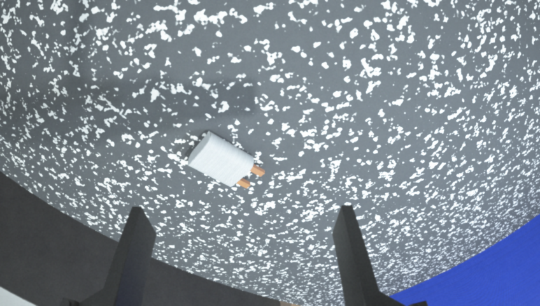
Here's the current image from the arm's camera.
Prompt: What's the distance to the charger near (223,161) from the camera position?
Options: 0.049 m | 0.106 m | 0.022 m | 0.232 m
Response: 0.232 m

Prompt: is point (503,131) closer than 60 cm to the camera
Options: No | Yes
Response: Yes

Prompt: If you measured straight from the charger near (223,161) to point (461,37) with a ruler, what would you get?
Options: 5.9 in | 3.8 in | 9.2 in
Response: 9.2 in

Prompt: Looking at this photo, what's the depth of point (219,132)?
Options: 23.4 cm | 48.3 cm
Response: 23.4 cm

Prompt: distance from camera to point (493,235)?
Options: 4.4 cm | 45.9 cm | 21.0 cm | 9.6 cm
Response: 45.9 cm

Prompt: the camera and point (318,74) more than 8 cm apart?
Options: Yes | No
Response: Yes

